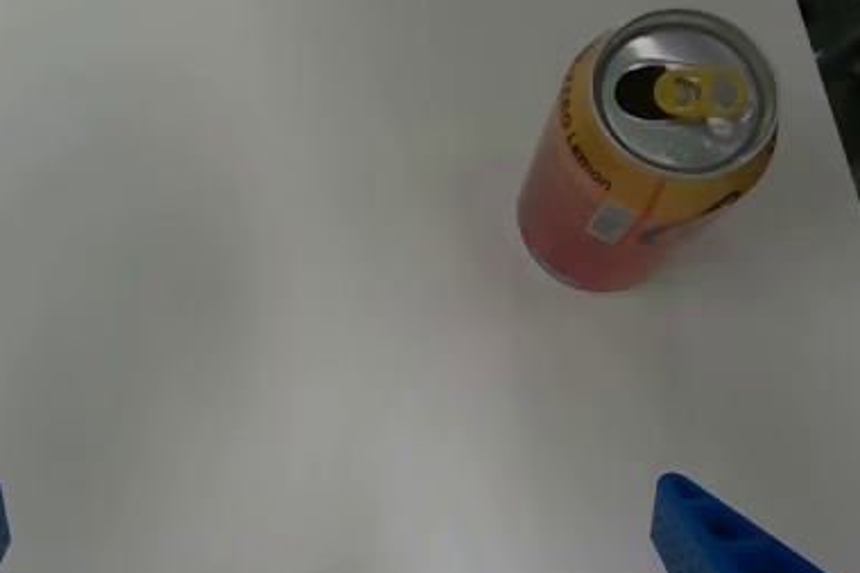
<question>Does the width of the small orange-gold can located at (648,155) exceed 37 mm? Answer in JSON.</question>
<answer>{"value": true}</answer>
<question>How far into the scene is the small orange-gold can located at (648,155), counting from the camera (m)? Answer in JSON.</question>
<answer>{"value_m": 0.256}</answer>
